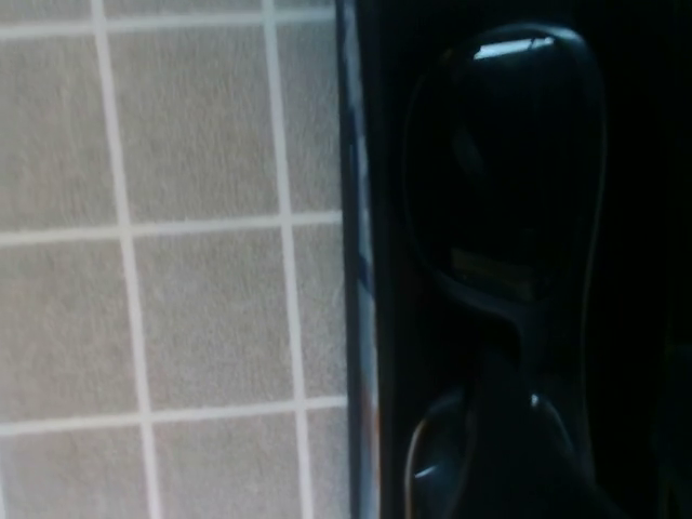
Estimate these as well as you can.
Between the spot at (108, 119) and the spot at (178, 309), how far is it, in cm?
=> Approximately 5.0cm
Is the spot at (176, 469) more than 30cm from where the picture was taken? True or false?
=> False
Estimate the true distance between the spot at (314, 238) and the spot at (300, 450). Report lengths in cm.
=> Approximately 5.7cm
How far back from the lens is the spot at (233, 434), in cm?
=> Approximately 17.1cm
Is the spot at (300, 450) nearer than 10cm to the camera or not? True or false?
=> False
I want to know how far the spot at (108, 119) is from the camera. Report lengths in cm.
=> Approximately 15.9cm
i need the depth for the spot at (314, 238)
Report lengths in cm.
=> Approximately 16.7cm
